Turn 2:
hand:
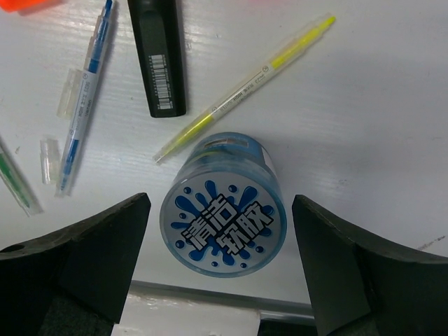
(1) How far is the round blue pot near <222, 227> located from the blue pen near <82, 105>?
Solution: approximately 13.1 cm
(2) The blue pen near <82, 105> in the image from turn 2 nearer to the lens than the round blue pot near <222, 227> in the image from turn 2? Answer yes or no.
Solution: no
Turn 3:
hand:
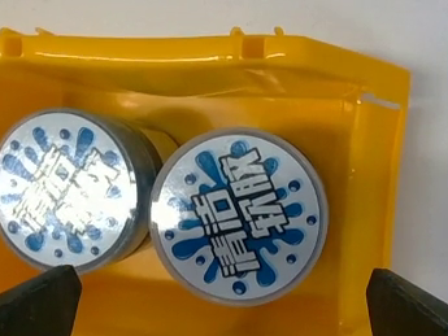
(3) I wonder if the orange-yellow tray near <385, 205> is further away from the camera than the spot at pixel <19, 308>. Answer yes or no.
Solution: yes
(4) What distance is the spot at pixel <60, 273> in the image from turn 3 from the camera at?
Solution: approximately 13.9 cm
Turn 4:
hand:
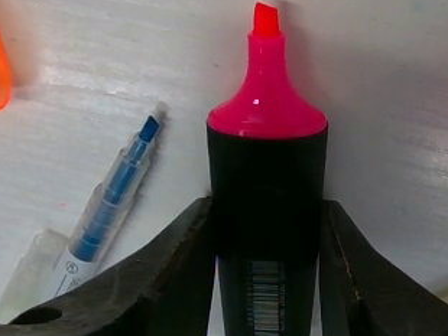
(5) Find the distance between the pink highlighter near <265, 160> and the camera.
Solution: approximately 12.7 cm
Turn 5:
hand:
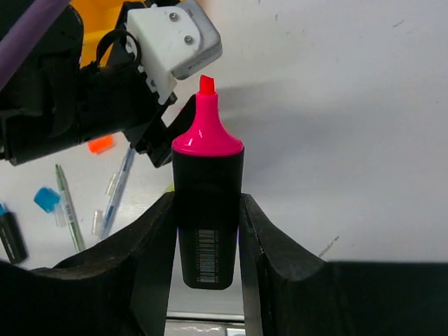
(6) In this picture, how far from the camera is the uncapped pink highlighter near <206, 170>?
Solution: approximately 12.8 cm
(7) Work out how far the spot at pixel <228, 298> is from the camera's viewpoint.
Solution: approximately 39.3 cm
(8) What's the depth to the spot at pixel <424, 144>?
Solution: approximately 36.7 cm
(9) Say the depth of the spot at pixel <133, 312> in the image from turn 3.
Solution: approximately 21.7 cm
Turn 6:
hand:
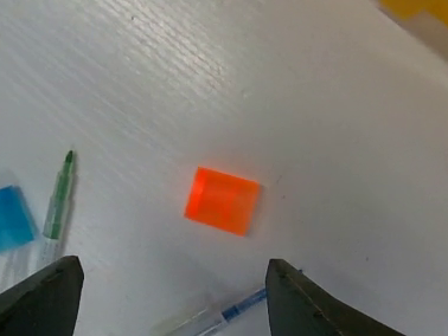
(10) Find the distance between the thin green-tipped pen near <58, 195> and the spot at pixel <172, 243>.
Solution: approximately 6.2 cm
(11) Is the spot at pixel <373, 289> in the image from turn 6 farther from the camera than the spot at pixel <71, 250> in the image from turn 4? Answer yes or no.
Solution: yes
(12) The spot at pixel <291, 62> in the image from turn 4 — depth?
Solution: approximately 12.9 cm
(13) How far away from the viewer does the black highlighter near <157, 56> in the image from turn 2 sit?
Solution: approximately 16.1 cm
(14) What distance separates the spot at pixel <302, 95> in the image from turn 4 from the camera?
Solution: approximately 13.3 cm
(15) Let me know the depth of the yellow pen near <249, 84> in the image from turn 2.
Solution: approximately 17.4 cm
